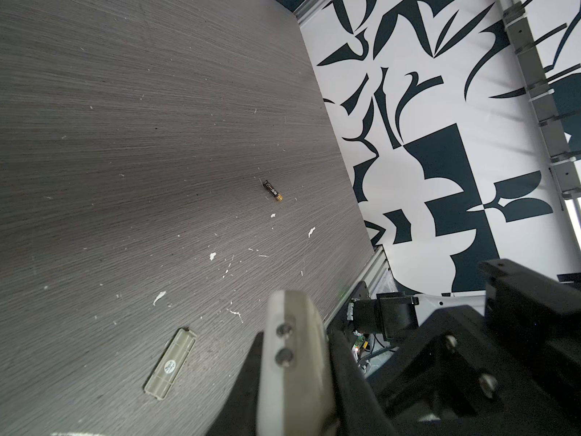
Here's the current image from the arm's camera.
the spot at pixel column 244, row 113 vs the spot at pixel column 10, row 333 closest: the spot at pixel column 10, row 333
viewer distance to the spot at pixel column 153, row 306: 10.2 inches
the spot at pixel column 525, row 148 range from camera: 21.2 inches
depth order the spot at pixel column 226, row 75 vs the spot at pixel column 61, row 411 - farther: the spot at pixel column 226, row 75
the spot at pixel column 102, row 360 distance from viewpoint: 8.7 inches
dist the spot at pixel column 226, row 75 to the spot at pixel column 525, row 148: 26.4 inches
